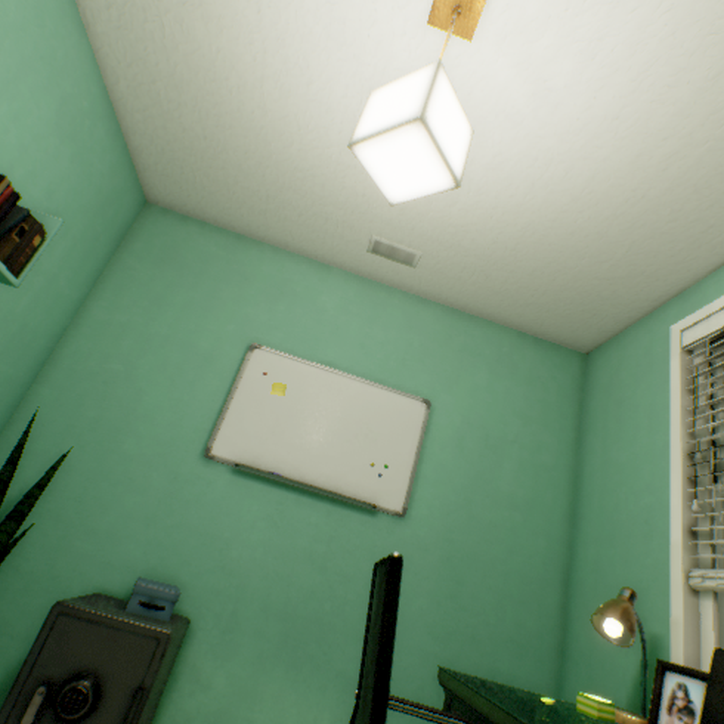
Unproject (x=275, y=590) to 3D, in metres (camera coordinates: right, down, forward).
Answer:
(-0.37, 1.00, 2.10)

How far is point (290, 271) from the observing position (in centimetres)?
272

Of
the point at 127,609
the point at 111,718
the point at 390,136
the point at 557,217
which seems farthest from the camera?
the point at 557,217

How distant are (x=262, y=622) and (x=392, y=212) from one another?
6.31 feet

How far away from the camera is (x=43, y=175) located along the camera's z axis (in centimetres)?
188

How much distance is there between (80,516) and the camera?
2.09 metres

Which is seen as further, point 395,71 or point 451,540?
point 451,540

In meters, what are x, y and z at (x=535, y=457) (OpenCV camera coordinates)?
(0.95, 0.52, 2.54)

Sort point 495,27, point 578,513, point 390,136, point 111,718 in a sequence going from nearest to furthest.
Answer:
1. point 390,136
2. point 495,27
3. point 111,718
4. point 578,513

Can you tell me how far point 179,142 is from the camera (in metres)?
2.24

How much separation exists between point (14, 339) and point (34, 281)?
0.25 m

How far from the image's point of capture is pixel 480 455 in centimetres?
249

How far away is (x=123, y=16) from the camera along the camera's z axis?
1.75 metres

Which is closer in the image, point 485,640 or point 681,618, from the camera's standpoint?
point 681,618

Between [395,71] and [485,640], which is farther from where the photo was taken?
[485,640]

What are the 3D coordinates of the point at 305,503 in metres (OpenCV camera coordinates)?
(-0.26, 0.67, 2.26)

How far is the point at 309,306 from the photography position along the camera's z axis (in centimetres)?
265

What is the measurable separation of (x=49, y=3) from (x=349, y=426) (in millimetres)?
1988

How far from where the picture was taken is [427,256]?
245cm

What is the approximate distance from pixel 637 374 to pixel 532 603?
1232 millimetres

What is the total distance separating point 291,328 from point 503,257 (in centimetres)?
116

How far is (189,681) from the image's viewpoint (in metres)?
1.93

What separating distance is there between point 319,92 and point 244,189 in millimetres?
764
